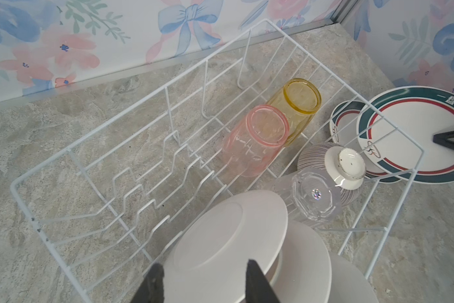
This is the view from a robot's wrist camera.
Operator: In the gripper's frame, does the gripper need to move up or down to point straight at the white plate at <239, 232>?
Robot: down
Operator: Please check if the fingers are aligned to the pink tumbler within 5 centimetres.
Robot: no
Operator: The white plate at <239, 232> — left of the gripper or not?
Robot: no
